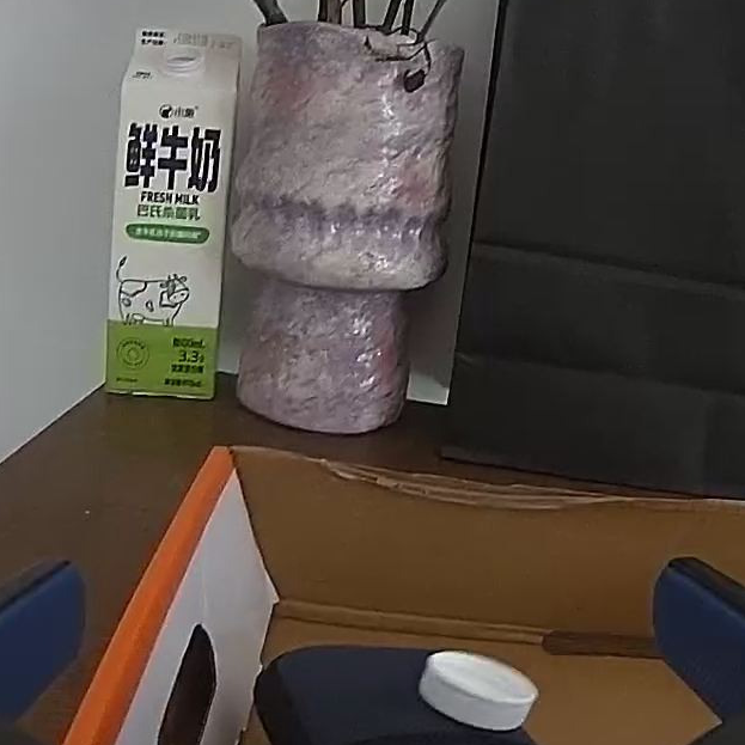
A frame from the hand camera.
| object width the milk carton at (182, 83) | 7.1 cm. |
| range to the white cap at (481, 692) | 21.3 cm. |
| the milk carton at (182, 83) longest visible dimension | 23.5 cm. |
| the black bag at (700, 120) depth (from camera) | 47.9 cm. |
